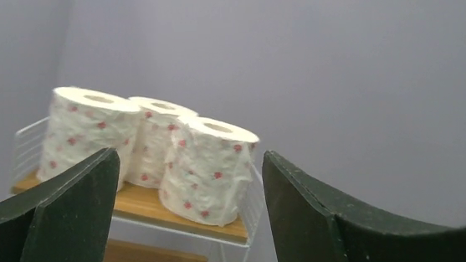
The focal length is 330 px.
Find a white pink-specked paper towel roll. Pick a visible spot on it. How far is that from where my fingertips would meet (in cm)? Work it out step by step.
Where the fingertips would meet: pixel (186, 159), depth ≈ 14.9 cm
White pink-specked paper towel roll: pixel (89, 121), depth ≈ 37.8 cm
Forward = object depth - fingertip depth = 37.8 - 14.9 = 22.9 cm
Right of the fingertips ≈ -12.2 cm
Down from the fingertips ≈ -1.4 cm
Distance = √(forward² + right² + down²) = √(22.9² + (-12.2)² + (-1.4)²) = 26.0 cm
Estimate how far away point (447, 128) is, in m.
0.613
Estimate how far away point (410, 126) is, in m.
0.614
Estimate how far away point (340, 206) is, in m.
0.084
